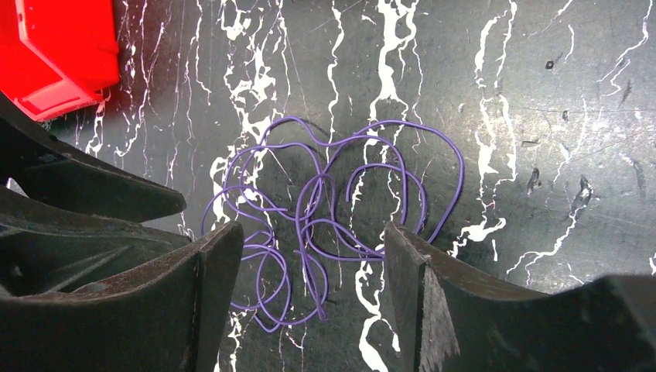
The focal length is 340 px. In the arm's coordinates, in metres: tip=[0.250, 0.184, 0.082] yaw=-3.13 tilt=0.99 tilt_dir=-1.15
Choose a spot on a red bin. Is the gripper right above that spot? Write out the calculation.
Red bin: pixel (58, 39)
Where the gripper would land: (371, 217)
Offset right in the picture ≈ -0.257 m
Offset up in the picture ≈ 0.146 m
Picture right, in the arm's axes = (cos(yaw), sin(yaw)) = (cos(-3.13), sin(-3.13)) = (-1.000, -0.012)
Picture up, in the arm's axes = (-sin(yaw), cos(yaw)) = (0.012, -1.000)
Move = offset right × picture right + offset up × picture up = -0.257 × (-1.000, -0.012) + 0.146 × (0.012, -1.000) = (0.259, -0.143) m
Goal = tip + move = (0.250, 0.184) + (0.259, -0.143) = (0.509, 0.041) m
Length of the move = √(0.259² + (-0.143)²) = 0.296 m
Lined up (within 0.02 m)? 0.296 ≥ 0.02, so no
